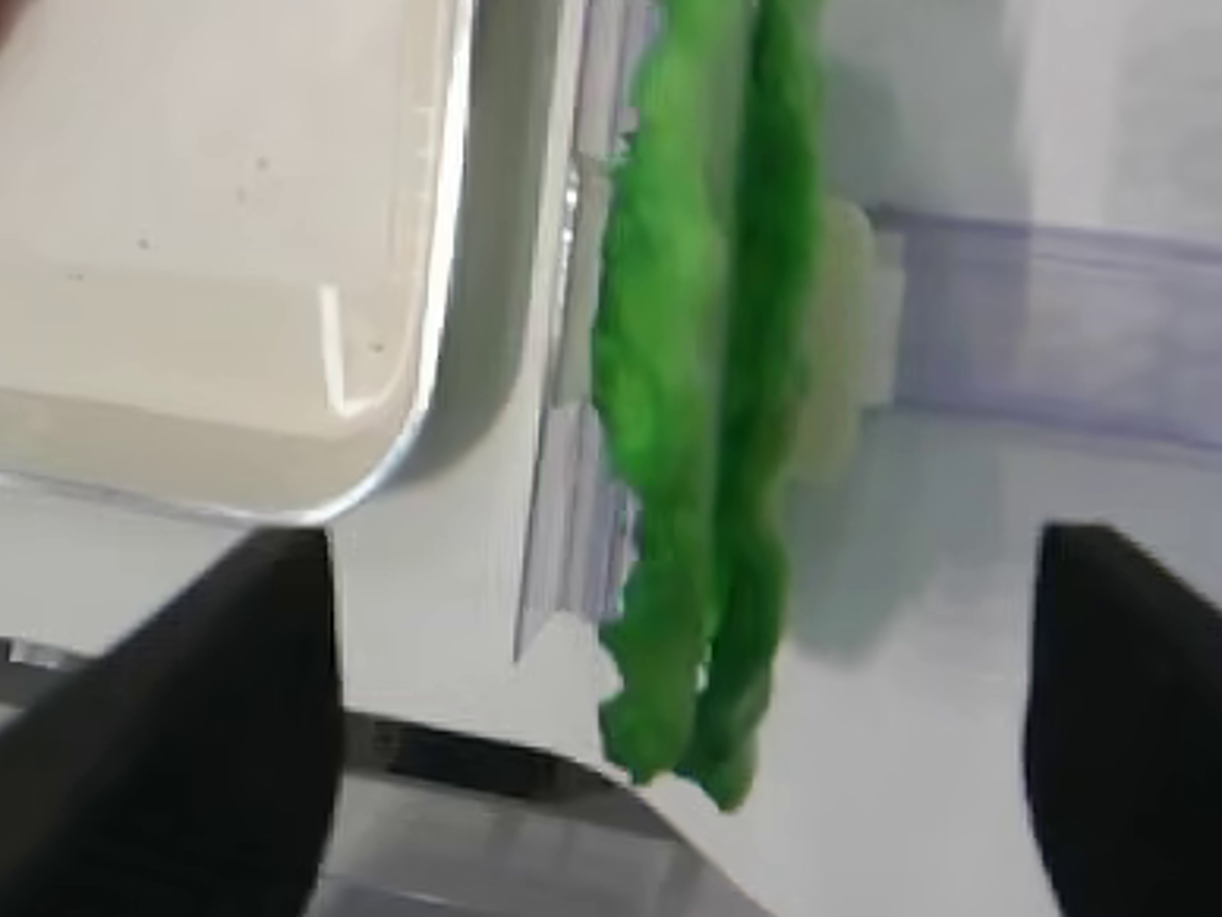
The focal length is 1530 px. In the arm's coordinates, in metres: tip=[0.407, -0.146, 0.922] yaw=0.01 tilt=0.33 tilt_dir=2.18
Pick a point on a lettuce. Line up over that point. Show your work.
Lettuce: pixel (710, 282)
Going straight down, the gripper lands at: (731, 543)
Gap right in the picture ≈ -0.002 m
Gap up in the picture ≈ 0.026 m
Picture right, in the arm's axes = (cos(yaw), sin(yaw)) = (cos(0.01), sin(0.01)) = (1.000, 0.010)
Picture up, in the arm's axes = (-sin(yaw), cos(yaw)) = (-0.010, 1.000)
Move = gap right * picture right + gap up * picture up = -0.002 * (1.000, 0.010) + 0.026 * (-0.010, 1.000) = (-0.002, 0.026) m
Goal = tip + move = (0.407, -0.146) + (-0.002, 0.026) = (0.405, -0.120) m
Length of the move = sqrt((-0.002)^2 + 0.026^2) = 0.026 m
Lined up before moving (within 0.02 m)? 0.026 >= 0.02, so no
